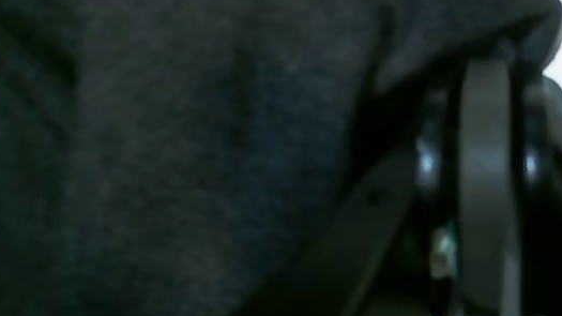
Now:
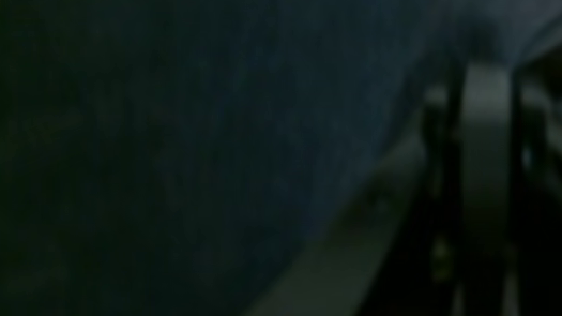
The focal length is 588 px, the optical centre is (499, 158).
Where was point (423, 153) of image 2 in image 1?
on the gripper
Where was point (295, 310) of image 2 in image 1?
on the gripper
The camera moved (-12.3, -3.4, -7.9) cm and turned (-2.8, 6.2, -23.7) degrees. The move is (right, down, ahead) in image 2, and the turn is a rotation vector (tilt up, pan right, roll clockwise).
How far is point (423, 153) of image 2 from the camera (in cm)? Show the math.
In image 1: it moves with the camera, so can't triangulate
Estimated depth ≈ 9.5 cm
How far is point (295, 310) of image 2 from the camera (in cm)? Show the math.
In image 1: it moves with the camera, so can't triangulate
Estimated depth ≈ 6.5 cm
